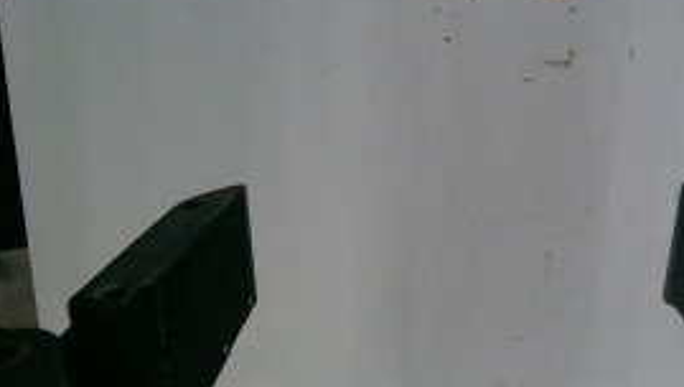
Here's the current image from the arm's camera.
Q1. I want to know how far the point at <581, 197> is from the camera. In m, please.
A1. 0.255 meters.

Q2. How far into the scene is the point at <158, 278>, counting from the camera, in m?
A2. 0.074 meters.

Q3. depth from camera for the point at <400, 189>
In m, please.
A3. 0.254 meters.

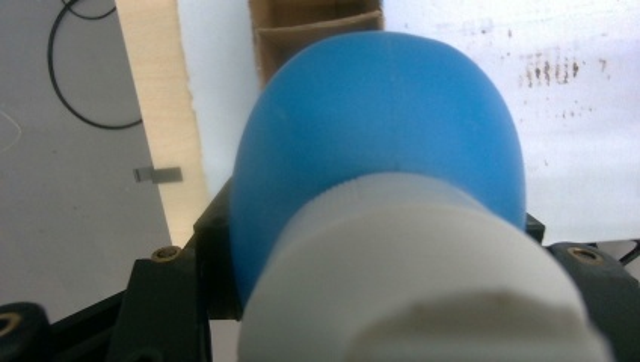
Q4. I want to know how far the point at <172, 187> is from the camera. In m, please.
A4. 0.457 meters.

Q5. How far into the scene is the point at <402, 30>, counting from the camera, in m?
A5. 0.393 meters.

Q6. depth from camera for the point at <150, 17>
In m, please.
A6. 0.399 meters.

